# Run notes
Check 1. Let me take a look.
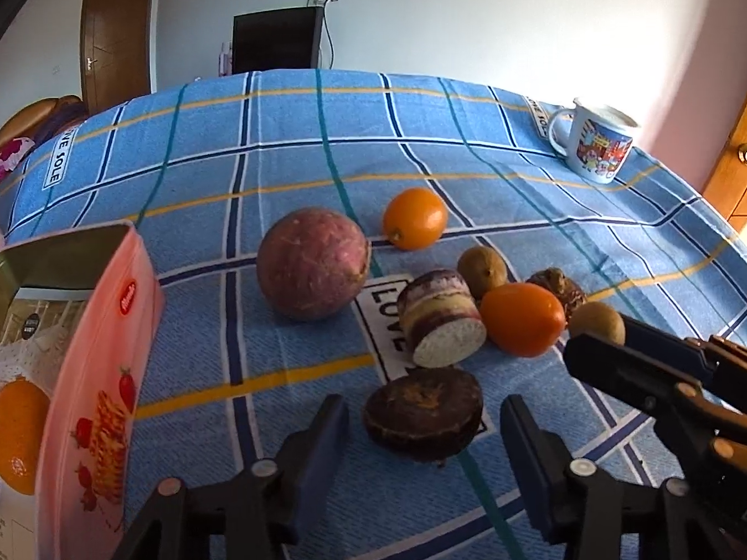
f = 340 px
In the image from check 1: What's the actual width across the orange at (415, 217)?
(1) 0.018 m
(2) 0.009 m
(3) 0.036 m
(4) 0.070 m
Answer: 3
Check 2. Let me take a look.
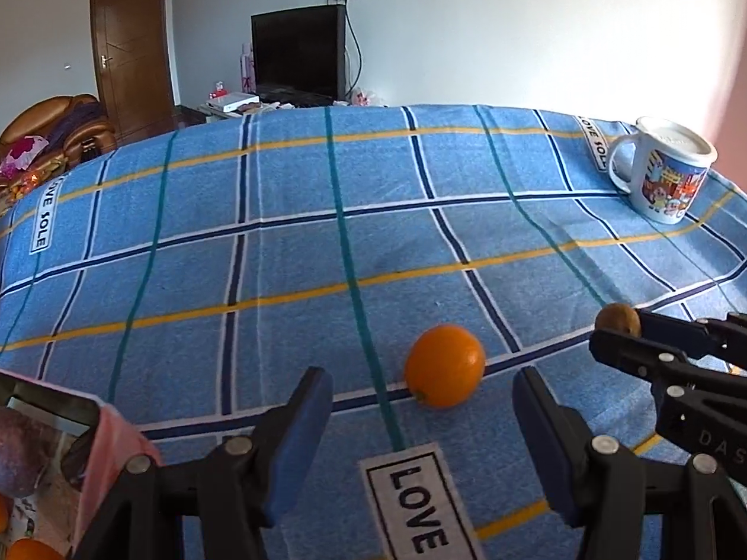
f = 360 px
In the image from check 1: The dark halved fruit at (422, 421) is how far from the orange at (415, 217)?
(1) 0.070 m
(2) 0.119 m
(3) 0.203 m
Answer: 2
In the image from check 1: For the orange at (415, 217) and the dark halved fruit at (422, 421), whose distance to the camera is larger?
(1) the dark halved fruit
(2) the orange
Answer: 2
